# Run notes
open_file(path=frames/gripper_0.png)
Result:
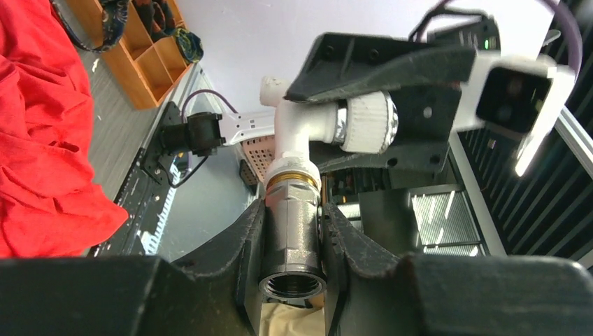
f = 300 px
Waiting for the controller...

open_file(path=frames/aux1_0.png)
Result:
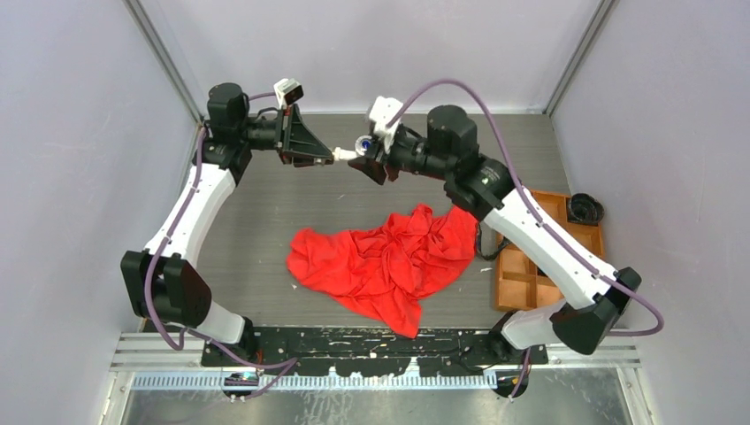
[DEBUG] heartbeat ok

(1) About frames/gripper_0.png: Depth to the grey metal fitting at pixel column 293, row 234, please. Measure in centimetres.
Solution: 11.5
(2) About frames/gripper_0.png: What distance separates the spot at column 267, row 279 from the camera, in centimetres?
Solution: 10.8
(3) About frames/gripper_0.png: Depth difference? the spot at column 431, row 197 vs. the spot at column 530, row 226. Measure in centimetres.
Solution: 103.6
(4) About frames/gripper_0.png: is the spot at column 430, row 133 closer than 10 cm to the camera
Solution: No
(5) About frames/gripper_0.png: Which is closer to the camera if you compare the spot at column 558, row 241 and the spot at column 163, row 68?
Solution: spot at column 163, row 68
